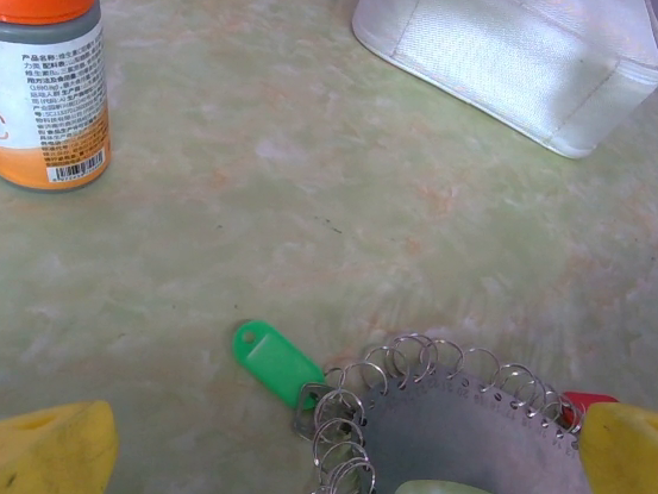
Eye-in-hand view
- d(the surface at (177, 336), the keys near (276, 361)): 45 millimeters
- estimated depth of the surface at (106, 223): 229 millimeters
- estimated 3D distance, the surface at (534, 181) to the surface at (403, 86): 133 millimeters
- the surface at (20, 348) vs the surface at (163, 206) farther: the surface at (163, 206)
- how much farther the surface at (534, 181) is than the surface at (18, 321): 182 millimeters
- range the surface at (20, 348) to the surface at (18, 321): 12 millimeters
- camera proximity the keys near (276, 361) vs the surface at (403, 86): the keys near (276, 361)
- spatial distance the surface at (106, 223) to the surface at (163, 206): 29 millimeters
